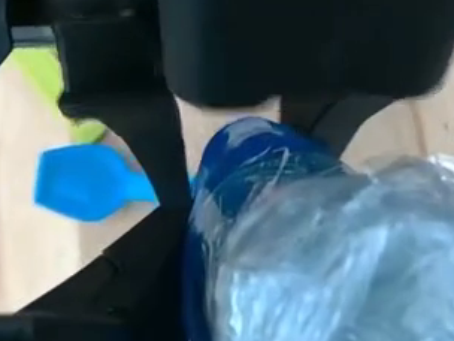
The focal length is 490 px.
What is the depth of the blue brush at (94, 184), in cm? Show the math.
Real span ~ 4.0 cm
Endpoints: (94, 144), (94, 222)
Span in pixels = 222 - 144 = 78 px
Depth = focal length * real span / span in pixels = 490 * 4.0 / 78 = 25.1 cm
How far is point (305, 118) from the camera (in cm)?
16.3
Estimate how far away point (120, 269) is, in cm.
7.0
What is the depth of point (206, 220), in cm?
8.5
